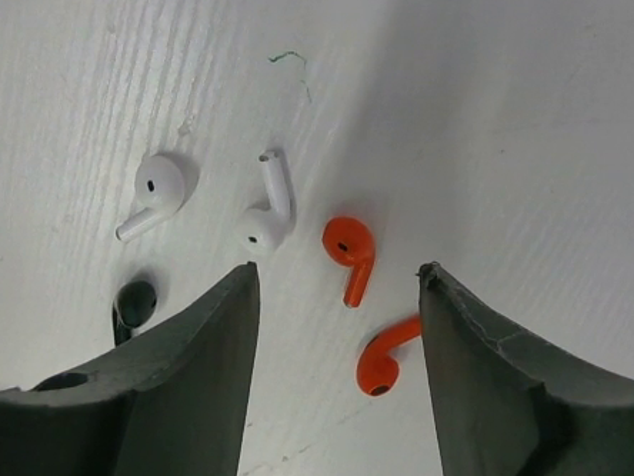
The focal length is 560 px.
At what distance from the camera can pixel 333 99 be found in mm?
169

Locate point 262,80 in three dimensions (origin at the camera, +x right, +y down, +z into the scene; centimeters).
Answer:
(-1.7, -4.8, 16.8)

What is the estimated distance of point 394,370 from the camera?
0.194 metres

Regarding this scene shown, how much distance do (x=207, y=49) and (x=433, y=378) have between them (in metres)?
0.113

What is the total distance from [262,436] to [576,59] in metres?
0.173

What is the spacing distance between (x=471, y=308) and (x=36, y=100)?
14.5 cm

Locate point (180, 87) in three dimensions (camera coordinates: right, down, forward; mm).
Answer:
(-41, -46, 170)

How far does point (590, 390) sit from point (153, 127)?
0.483 feet

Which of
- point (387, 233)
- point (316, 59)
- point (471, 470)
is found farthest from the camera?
point (387, 233)

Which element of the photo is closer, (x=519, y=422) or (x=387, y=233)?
(x=519, y=422)

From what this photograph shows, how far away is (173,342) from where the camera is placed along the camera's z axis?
3.67 inches

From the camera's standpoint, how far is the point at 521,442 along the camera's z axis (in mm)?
65

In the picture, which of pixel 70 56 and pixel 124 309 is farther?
pixel 124 309

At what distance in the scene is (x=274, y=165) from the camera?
174 mm

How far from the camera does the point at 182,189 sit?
18.1 cm

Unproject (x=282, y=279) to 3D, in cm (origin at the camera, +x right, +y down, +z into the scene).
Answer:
(-1.2, 1.4, 19.3)

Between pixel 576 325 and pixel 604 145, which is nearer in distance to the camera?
pixel 604 145

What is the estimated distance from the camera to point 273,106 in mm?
171

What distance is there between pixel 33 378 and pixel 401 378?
137 mm

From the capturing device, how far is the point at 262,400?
213 mm

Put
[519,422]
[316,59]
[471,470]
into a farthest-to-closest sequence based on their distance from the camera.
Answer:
[316,59] → [471,470] → [519,422]

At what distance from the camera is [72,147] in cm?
17.9
